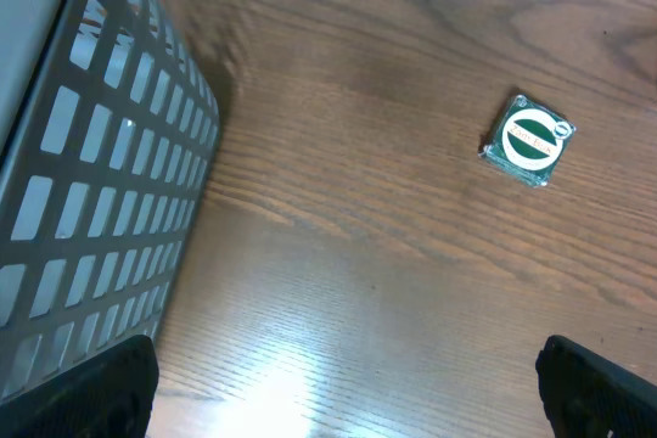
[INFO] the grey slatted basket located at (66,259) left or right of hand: Left.
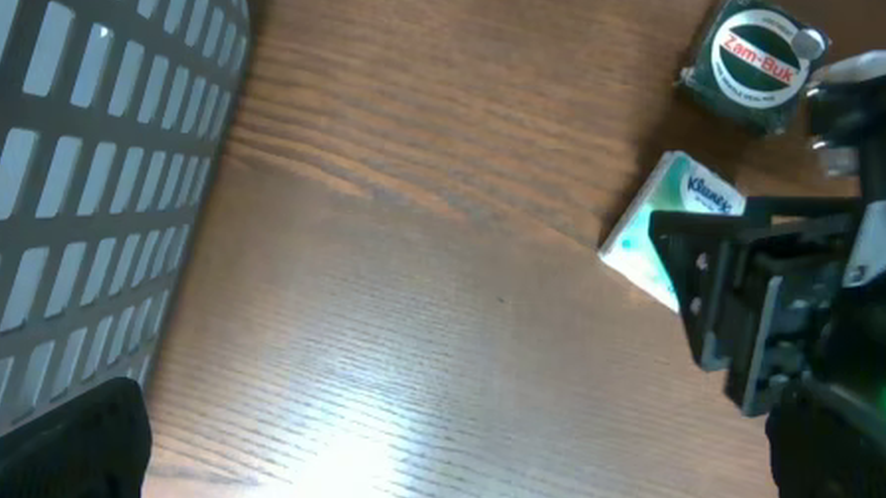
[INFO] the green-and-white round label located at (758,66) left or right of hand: Right.
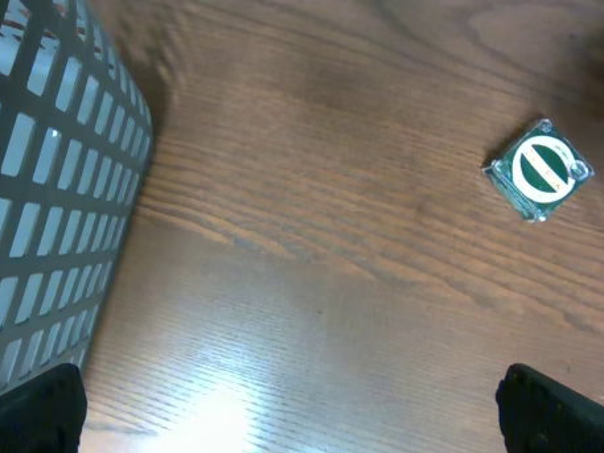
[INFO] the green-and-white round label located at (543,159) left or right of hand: Right.
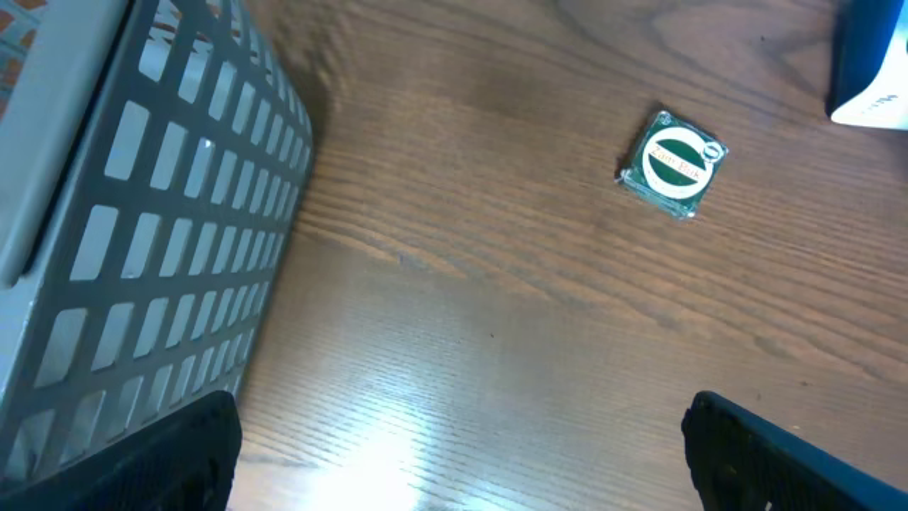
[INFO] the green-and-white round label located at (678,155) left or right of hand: Right.
